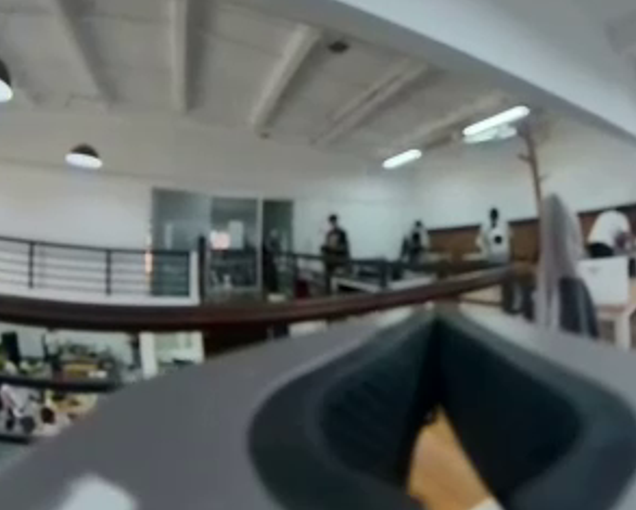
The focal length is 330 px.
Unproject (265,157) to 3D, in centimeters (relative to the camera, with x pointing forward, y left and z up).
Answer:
(674.4, 112.7, 193.7)

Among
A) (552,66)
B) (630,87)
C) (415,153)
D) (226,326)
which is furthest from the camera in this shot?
(415,153)

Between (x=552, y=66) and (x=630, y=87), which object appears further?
(x=630, y=87)

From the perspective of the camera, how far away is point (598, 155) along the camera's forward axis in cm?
363.8

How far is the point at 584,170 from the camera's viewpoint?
3.865 metres

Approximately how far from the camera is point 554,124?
4.204 metres

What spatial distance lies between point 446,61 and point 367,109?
136.62 inches

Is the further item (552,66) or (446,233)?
(446,233)

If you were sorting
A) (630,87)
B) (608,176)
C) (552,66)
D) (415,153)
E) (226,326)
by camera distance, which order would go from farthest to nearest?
(415,153) > (608,176) > (630,87) > (552,66) > (226,326)

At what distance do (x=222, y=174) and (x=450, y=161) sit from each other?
4.584 m

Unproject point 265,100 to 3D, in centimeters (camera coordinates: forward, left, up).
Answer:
(505.8, 95.4, 240.5)

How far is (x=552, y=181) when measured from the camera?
4.376 metres

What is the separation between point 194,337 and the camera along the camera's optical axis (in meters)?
6.582

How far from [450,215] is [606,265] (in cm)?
504.9

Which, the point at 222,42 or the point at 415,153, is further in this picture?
the point at 415,153

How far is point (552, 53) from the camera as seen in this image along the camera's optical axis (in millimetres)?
1619

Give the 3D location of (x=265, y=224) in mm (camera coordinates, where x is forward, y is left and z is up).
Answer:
(7159, 1090, 609)

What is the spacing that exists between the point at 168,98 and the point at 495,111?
5.612 meters

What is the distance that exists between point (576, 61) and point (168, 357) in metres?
7.553

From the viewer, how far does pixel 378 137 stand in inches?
241.82

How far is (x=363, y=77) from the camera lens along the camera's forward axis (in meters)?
4.182

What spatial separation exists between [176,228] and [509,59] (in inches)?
257.70

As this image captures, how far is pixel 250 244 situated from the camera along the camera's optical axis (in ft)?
23.880
